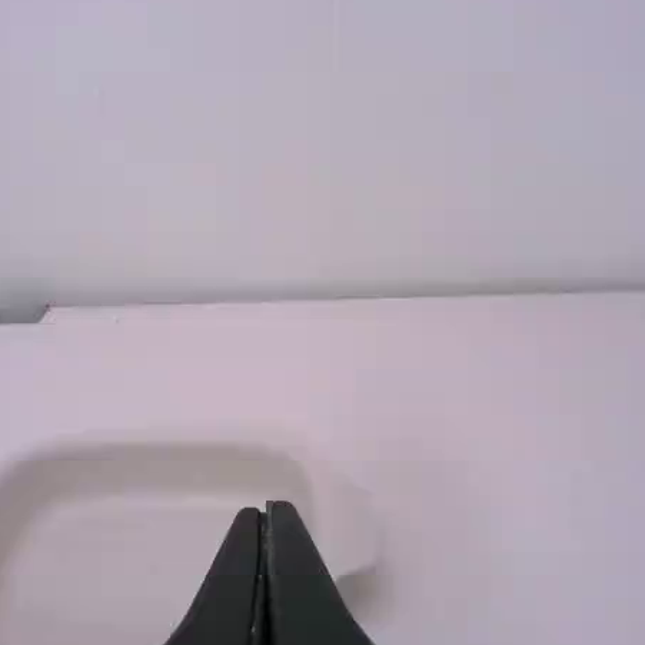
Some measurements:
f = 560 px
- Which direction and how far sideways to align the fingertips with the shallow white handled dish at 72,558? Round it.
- 0.11 m to the left
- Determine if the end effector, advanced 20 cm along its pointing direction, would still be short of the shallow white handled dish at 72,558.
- no
